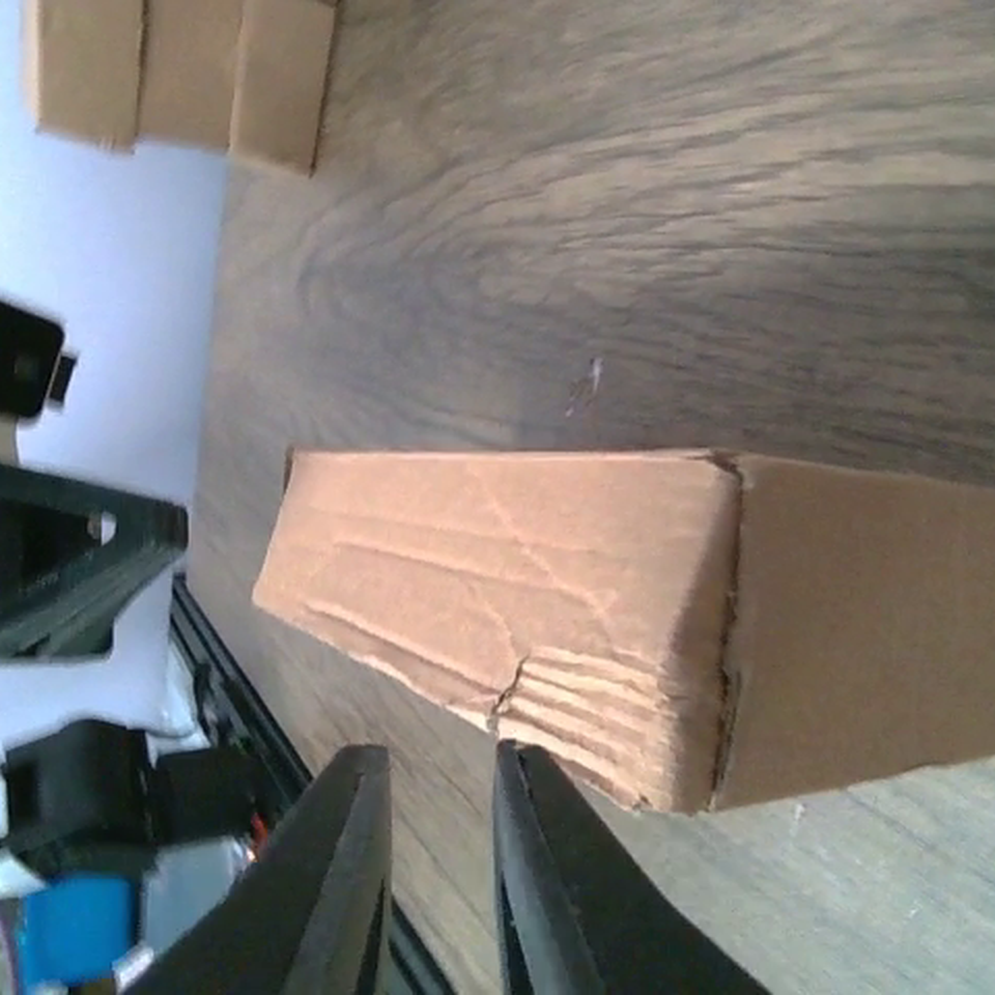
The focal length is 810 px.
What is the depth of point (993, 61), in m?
0.167
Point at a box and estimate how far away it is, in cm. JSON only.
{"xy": [720, 631], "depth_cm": 11.2}
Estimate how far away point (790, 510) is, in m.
0.118
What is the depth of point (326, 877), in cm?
6.3
